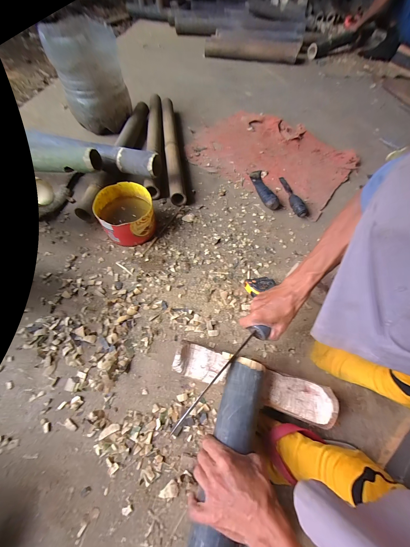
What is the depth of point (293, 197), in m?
0.69
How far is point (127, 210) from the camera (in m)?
0.55
